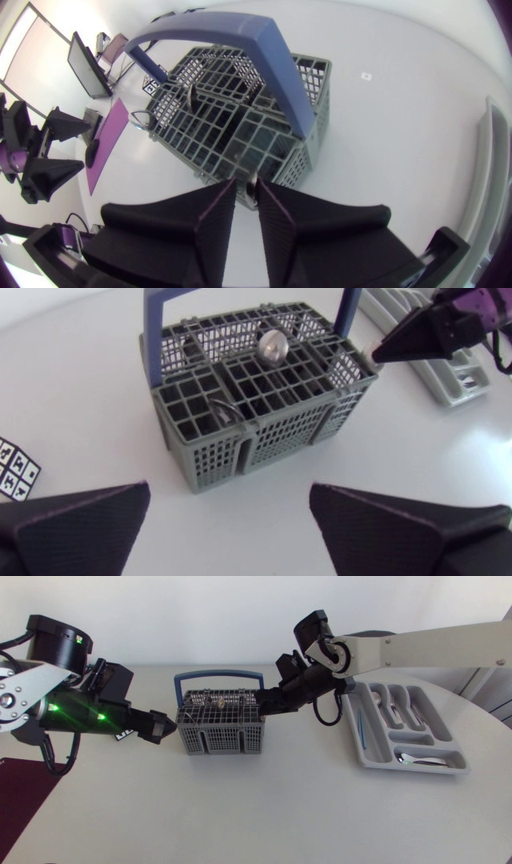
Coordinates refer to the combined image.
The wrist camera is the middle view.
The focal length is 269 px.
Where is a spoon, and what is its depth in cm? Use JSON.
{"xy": [274, 344], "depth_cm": 23.1}
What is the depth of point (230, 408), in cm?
21.5
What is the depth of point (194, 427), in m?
0.203
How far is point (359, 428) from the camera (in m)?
0.360
